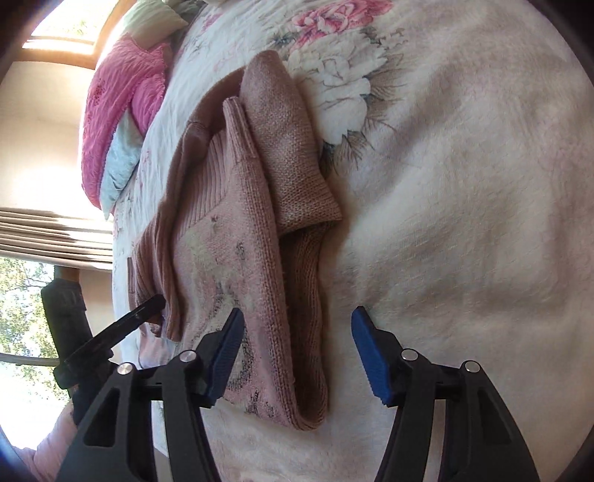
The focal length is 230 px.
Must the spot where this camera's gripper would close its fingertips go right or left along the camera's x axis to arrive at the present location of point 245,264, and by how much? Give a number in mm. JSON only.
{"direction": "left", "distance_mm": 31}

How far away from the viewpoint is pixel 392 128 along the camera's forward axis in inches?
4.10

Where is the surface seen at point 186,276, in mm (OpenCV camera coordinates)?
(-103, 22, 197)

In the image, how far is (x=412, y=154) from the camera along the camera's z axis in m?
0.098

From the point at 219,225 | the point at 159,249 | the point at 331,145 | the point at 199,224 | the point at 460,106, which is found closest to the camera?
the point at 460,106

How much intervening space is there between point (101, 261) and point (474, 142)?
1.591 m

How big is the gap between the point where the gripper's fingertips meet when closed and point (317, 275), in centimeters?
2.6

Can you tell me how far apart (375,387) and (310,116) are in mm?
162

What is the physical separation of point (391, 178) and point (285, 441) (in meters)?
0.192

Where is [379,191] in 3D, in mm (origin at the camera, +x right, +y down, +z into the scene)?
(43, -32, 111)

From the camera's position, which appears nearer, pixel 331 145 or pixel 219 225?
pixel 331 145

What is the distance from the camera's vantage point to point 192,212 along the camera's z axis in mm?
196

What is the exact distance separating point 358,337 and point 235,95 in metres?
0.206

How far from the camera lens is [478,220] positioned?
0.251 feet

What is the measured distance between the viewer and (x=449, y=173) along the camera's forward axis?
86 millimetres

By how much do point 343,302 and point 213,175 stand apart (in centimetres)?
14.9

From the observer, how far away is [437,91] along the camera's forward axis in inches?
3.35

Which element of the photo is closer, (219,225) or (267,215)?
(267,215)

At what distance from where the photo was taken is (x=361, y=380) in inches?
4.13

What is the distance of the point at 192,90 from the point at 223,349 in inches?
15.74

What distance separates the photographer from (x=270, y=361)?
0.354 ft

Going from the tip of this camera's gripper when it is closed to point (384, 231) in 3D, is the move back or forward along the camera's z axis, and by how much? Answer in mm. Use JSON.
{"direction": "back", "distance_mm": 22}

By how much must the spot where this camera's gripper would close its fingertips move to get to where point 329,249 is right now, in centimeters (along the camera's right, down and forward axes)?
(1.7, -3.8, 0.1)

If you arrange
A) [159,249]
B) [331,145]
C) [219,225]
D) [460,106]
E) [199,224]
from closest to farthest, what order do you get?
[460,106] < [331,145] < [219,225] < [199,224] < [159,249]

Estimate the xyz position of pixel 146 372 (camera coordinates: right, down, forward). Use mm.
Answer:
(-58, 46, 66)

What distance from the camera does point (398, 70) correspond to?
99 millimetres

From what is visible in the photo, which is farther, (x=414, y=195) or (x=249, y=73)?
(x=249, y=73)
